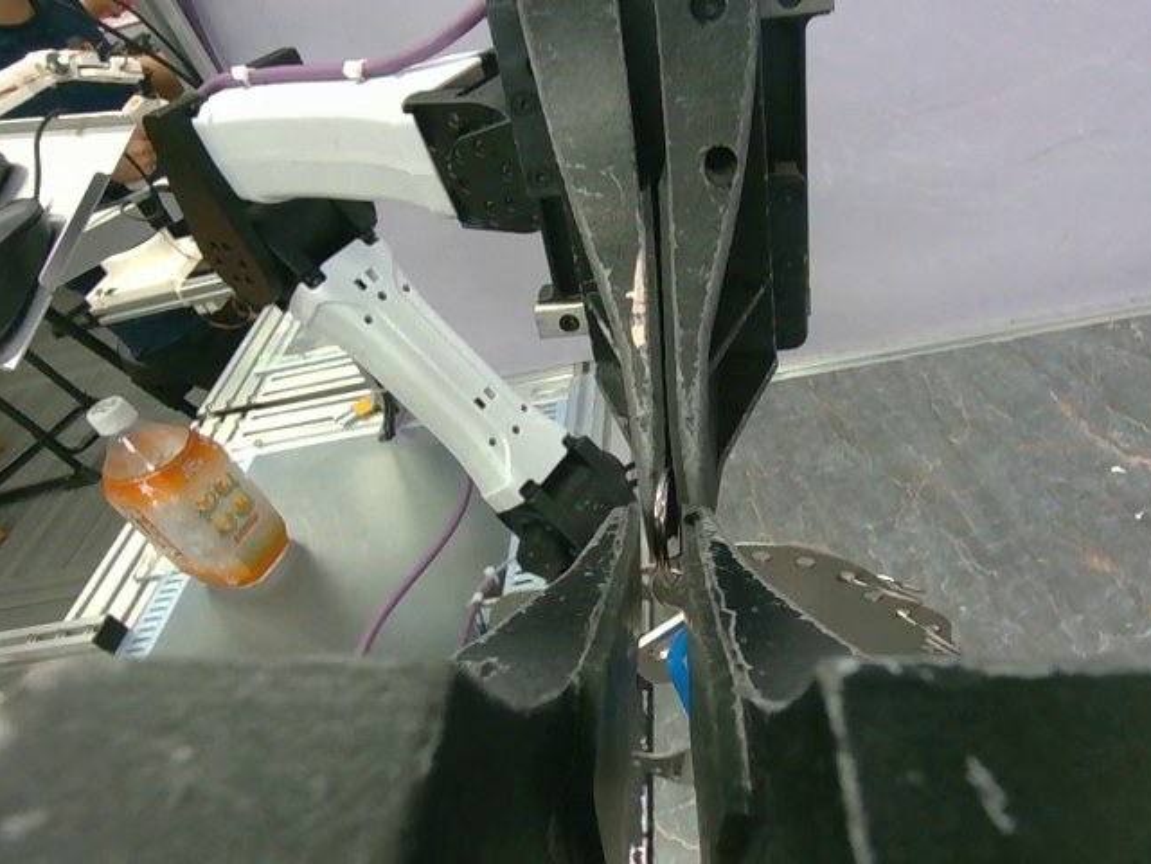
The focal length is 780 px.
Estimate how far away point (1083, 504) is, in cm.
59.9
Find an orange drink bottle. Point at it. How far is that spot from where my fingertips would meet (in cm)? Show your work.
Where the fingertips would meet: pixel (660, 522), depth ≈ 15.0 cm
Orange drink bottle: pixel (177, 486), depth ≈ 64.0 cm
Ahead = object depth - fingertip depth = 64.0 - 15.0 = 49.0 cm
Right of the fingertips ≈ -40.6 cm
Down from the fingertips ≈ 2.6 cm
Total distance = √(ahead² + right² + down²) = √(49.0² + (-40.6)² + 2.6²) = 63.7 cm
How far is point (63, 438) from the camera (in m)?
2.43
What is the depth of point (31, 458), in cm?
249.7
